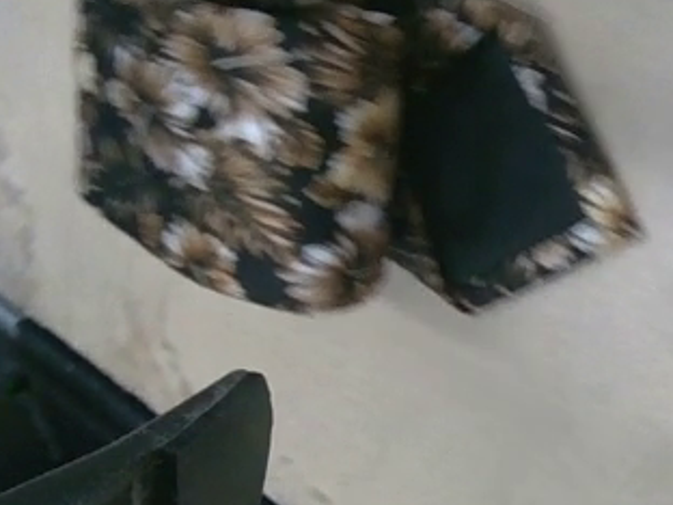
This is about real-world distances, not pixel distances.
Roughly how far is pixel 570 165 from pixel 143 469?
0.124 metres

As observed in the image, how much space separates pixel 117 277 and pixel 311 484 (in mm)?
117

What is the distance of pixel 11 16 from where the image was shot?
1.248ft

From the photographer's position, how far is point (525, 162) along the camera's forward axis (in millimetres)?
205

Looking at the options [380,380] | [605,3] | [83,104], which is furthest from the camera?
[380,380]

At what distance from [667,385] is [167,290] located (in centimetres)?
20.6

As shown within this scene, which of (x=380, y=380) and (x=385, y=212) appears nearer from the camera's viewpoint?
(x=385, y=212)

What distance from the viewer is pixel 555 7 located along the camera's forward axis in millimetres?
195

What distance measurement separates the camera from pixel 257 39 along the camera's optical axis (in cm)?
18.9

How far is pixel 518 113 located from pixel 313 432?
0.498ft

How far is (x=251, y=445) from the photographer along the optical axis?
14.3cm

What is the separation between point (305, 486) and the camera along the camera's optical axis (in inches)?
13.01

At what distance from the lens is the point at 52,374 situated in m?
0.447

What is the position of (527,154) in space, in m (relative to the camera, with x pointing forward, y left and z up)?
(0.204, -0.042, 0.022)

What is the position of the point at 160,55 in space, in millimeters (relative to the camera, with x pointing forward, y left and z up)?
(202, 34, 40)

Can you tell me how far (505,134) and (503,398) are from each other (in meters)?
0.073

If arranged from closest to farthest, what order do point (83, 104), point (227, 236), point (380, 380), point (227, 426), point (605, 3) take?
point (227, 426), point (605, 3), point (227, 236), point (83, 104), point (380, 380)

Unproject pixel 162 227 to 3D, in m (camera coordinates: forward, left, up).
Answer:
(0.223, 0.038, 0.005)

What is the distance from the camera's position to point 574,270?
21.1 centimetres

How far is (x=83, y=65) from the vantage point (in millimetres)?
230

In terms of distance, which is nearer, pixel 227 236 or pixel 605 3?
pixel 605 3

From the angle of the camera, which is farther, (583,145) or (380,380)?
(380,380)

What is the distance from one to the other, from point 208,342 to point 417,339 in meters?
0.110
